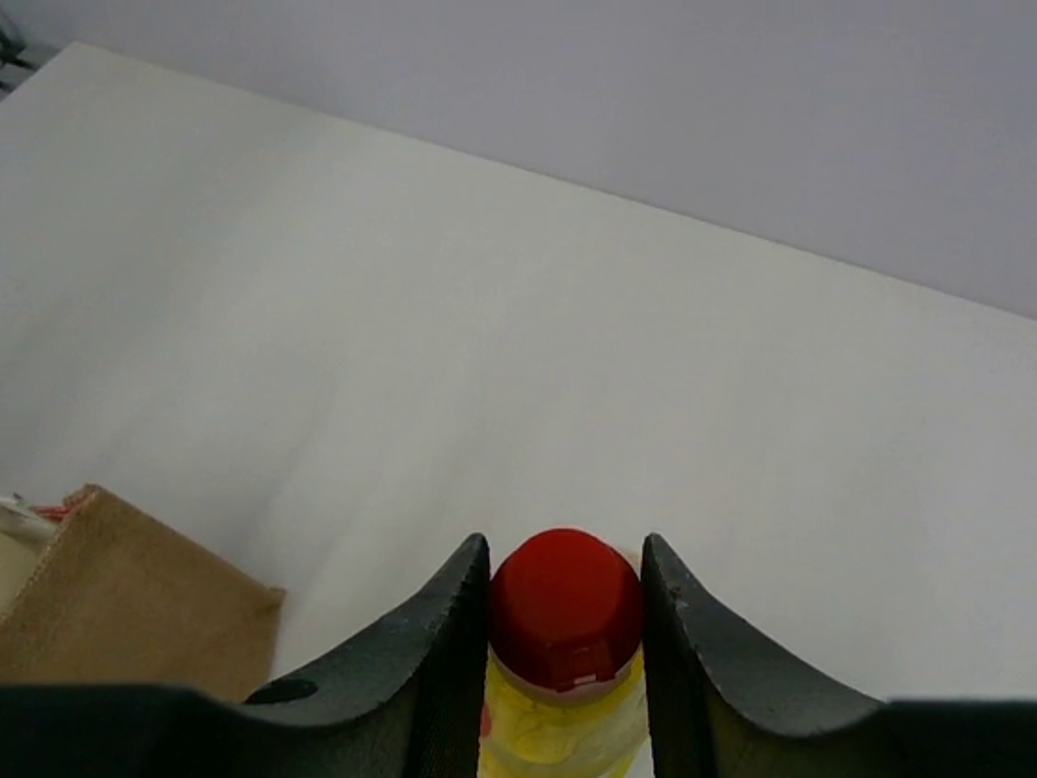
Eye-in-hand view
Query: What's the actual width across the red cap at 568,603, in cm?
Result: Roughly 2.6 cm.
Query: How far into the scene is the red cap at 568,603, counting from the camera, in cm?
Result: 12.2 cm or so.
